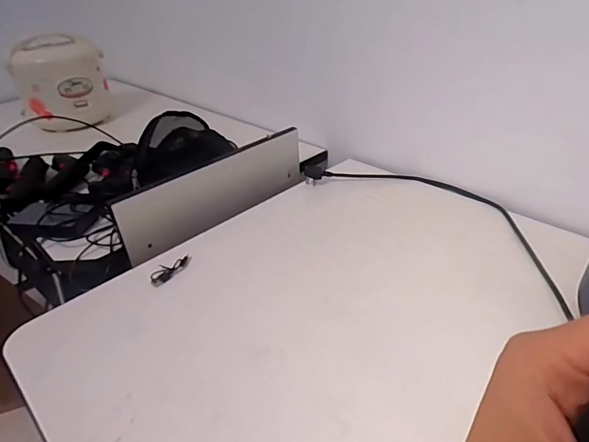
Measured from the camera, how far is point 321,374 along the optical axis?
466 mm

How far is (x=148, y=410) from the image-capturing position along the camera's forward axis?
0.428 metres

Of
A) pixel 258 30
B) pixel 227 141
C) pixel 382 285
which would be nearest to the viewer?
pixel 382 285

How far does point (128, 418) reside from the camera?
1.377 feet

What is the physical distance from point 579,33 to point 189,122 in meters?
0.713

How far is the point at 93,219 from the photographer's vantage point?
2.438 feet

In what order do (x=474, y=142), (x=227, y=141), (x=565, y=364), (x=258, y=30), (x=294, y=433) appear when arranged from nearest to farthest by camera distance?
(x=565, y=364) < (x=294, y=433) < (x=474, y=142) < (x=227, y=141) < (x=258, y=30)

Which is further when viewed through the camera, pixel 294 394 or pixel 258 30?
pixel 258 30

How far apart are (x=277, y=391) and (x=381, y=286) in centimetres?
20.4

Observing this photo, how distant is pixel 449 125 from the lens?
812 millimetres

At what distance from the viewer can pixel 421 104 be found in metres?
0.831

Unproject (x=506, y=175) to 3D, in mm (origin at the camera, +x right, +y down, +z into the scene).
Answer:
(378, -81, 735)

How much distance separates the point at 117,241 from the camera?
68.5 centimetres

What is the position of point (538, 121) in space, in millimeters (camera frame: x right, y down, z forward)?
(432, -176, 729)

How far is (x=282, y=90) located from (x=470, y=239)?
0.793m

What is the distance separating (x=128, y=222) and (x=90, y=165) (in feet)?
1.053

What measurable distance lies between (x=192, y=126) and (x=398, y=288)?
1.744 feet

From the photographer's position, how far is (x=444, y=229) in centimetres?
67.1

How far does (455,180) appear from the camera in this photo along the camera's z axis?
782mm

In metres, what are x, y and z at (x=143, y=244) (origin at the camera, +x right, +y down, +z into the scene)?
(-0.245, 0.039, 0.685)

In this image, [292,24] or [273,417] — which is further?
[292,24]

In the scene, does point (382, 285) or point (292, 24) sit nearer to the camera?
point (382, 285)

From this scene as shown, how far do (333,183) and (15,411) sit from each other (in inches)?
43.95
